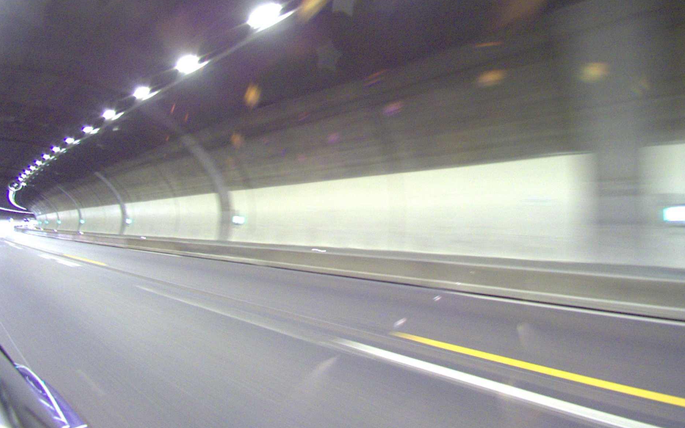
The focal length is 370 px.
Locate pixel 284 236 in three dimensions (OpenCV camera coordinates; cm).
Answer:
(-299, 111, 1875)

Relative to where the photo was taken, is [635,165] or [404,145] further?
[404,145]

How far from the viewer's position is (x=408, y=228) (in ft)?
45.8

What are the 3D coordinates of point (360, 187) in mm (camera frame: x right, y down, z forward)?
(762, -1085, 15514)

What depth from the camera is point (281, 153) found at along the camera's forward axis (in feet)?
58.0

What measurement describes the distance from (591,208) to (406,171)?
5.99 meters

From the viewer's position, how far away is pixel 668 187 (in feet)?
30.0

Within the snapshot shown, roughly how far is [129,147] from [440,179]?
22907 millimetres

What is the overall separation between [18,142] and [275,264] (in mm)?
34074

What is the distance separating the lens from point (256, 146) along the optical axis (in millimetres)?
18456

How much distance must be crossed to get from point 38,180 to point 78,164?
2258cm

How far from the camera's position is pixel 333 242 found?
53.5ft

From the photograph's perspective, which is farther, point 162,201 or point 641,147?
point 162,201

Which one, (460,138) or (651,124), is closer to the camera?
(651,124)

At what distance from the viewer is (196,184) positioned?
24620mm

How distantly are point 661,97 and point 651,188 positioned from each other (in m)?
2.16

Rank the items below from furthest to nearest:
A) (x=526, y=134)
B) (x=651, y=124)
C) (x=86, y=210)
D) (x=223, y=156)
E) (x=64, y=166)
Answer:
(x=86, y=210) → (x=64, y=166) → (x=223, y=156) → (x=526, y=134) → (x=651, y=124)

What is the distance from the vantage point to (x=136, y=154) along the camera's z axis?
26387 millimetres

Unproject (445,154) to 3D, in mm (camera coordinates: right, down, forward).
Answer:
(3566, -1986, 12656)

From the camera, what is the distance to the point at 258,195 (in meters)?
20.4

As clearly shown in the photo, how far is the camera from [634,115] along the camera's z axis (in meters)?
9.21

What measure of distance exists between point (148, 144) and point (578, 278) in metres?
25.3

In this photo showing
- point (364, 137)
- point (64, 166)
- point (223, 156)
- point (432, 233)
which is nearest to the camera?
point (432, 233)
